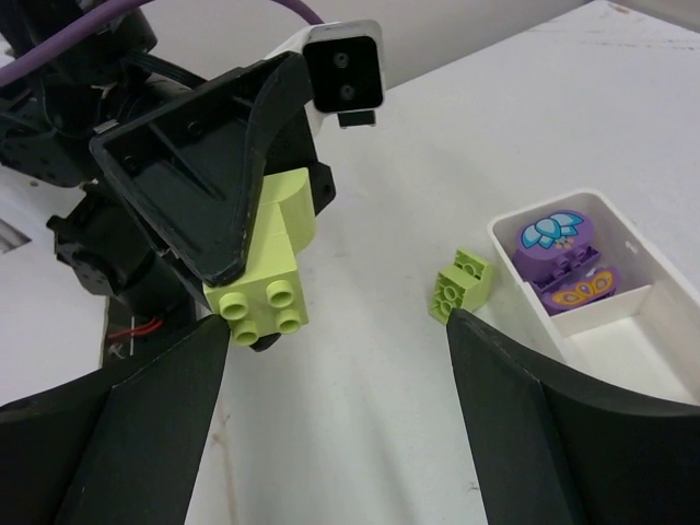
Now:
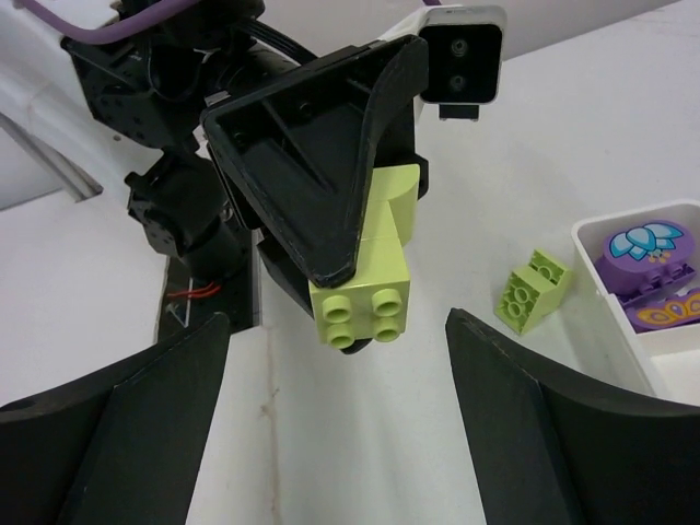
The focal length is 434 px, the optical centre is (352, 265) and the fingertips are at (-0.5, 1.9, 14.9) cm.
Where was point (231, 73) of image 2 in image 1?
[130, 105]
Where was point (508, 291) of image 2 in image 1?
[438, 291]
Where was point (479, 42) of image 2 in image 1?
[359, 53]
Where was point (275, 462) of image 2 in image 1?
[230, 488]
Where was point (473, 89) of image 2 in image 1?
[362, 96]
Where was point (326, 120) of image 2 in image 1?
[216, 137]
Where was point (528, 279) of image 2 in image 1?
[454, 277]
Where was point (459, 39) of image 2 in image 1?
[341, 53]
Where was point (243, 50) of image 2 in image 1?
[140, 82]
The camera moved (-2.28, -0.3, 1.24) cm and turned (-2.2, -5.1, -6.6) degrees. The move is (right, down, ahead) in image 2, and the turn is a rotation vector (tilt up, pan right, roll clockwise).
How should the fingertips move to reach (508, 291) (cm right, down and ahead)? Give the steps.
In image 1: (438, 291)
Lens distortion: small
With the camera's turn undone = (438, 291) rotated by (2.2, 5.1, 6.6) degrees = (476, 287)
Parallax in x = 476 - 508 = -32 px
Pixels from centre = 476 - 352 = 124 px
Depth = (focal length · move right - pixels from centre · move ahead) / parallax = (434 · (-2.28) - 124 · 1.24) / (-32) = (-989.52 - 153.76) / (-32) = -1143.28 / (-32) = 35.7 cm
Right of the camera = (x - centre x) · depth / focal length = (508 - 352) · 35.7 / 434 = 12.8 cm
Down from the camera = (y - centre y) · depth / focal length = (291 - 265) · 35.7 / 434 = 2.1 cm
From the fingertips = (right, down, depth) - fingertips = (12.8, 2.1, 35.7) - (-0.5, 1.9, 14.9) = (13.3, 0.2, 20.8) cm
Would the fingertips close on that exact spot? no
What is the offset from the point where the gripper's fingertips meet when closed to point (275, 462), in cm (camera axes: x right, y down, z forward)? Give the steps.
In image 1: (230, 488)
Lens distortion: small
With the camera's turn undone = (230, 488) rotated by (2.2, 5.1, 6.6) degrees = (250, 450)
Parallax in x = 250 - 275 = -25 px
Pixels from centre = 250 - 352 = -102 px
Depth = (focal length · move right - pixels from centre · move ahead) / parallax = (434 · (-2.28) - (-102) · 1.24) / (-25) = (-989.52 - (-126.48)) / (-25) = -863.04 / (-25) = 34.5 cm
Right of the camera = (x - centre x) · depth / focal length = (275 - 352) · 34.5 / 434 = -6.1 cm
Down from the camera = (y - centre y) · depth / focal length = (462 - 265) · 34.5 / 434 = 15.7 cm
From the fingertips = (right, down, depth) - fingertips = (-6.1, 15.7, 34.5) - (-0.5, 1.9, 14.9) = (-5.6, 13.8, 19.6) cm
Would the fingertips close on that exact spot? no
